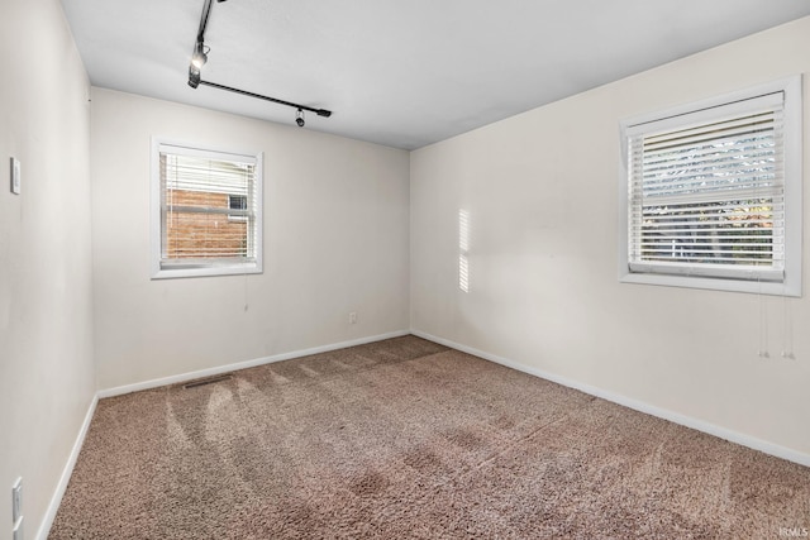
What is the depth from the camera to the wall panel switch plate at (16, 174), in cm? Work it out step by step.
Edge pixels: (15, 157), (16, 194)
Physical size across the line of sight: about 13.7 cm
Apparent size = sqrt((16 - 15)^2 + (194 - 157)^2) = 37 px
Focal length: about 370 px
Depth = focal length * physical size / apparent size = 370 * 13.7 / 37 = 137.0 cm
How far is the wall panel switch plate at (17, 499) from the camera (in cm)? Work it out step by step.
Edge pixels: (17, 478), (16, 521)
Physical size across the line of sight: about 15.1 cm
Apparent size = sqrt((17 - 16)^2 + (521 - 478)^2) = 43 px
Depth = focal length * physical size / apparent size = 370 * 15.1 / 43 = 129.9 cm
